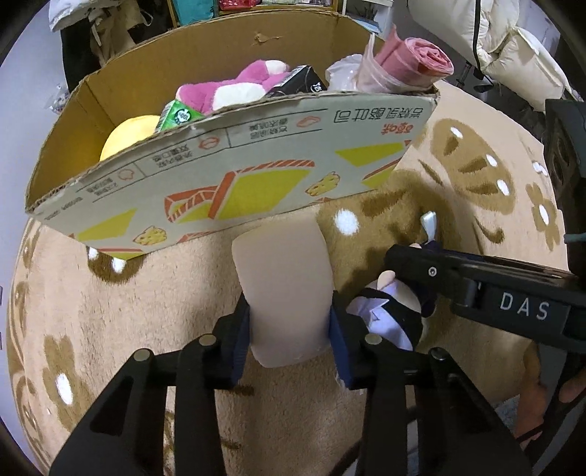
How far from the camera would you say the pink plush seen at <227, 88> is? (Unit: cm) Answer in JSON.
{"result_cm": 14.7}
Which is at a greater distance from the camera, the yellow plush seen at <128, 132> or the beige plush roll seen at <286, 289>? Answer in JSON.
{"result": "yellow plush"}
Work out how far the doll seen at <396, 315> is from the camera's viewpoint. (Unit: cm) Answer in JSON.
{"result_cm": 11.4}
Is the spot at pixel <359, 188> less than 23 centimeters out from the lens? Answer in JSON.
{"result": true}
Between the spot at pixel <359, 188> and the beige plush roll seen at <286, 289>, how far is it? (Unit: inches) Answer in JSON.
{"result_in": 4.4}
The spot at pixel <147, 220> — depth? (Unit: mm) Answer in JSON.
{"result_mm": 118}
